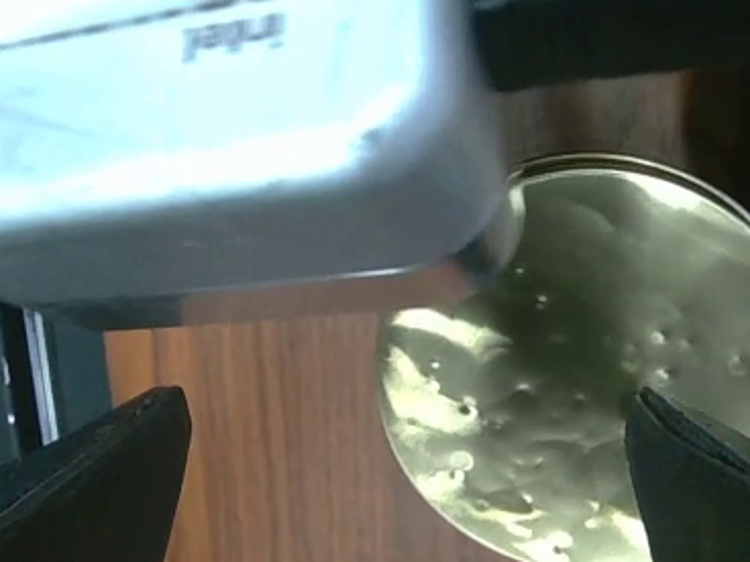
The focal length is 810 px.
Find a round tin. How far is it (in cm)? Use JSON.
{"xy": [640, 284], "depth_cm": 14.4}
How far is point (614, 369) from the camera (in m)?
0.149
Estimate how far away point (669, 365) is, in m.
0.147
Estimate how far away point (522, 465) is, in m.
0.156
